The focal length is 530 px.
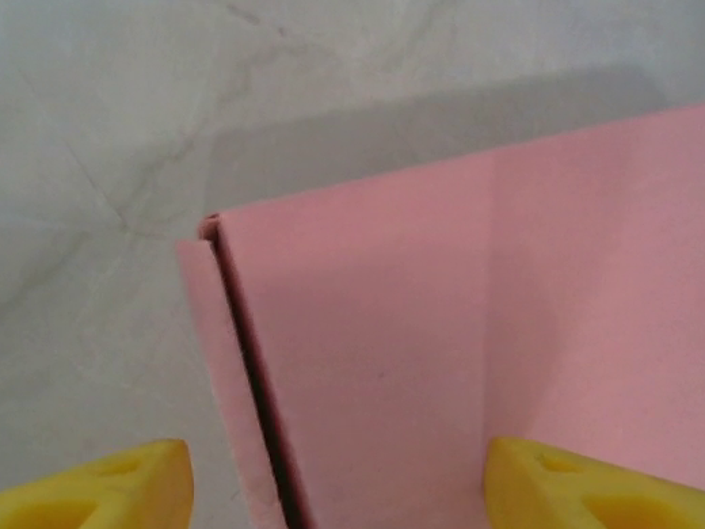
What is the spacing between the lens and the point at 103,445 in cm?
11.5

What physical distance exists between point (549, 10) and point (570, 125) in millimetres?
42

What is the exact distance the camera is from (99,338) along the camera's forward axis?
4.69 inches

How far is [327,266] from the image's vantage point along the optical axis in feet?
0.307

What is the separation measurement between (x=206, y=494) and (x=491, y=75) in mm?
142

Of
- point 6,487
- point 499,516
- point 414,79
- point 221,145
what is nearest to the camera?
point 499,516

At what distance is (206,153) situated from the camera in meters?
0.135

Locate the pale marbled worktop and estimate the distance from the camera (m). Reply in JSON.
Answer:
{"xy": [111, 103], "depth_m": 0.131}

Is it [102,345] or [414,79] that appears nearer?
[102,345]

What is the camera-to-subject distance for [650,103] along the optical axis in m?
0.182

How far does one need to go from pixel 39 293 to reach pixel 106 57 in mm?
62

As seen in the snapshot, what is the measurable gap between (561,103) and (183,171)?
0.390 feet

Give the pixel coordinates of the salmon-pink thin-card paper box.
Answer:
(517, 293)

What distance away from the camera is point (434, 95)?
15.8cm

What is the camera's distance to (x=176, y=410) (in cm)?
12.0

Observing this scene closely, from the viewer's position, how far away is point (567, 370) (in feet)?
0.337

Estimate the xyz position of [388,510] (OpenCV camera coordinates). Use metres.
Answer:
(0.006, 0.041, 0.088)

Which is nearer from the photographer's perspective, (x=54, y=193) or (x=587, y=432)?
(x=587, y=432)

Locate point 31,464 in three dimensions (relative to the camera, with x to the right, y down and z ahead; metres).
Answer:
(-0.069, 0.043, 0.110)
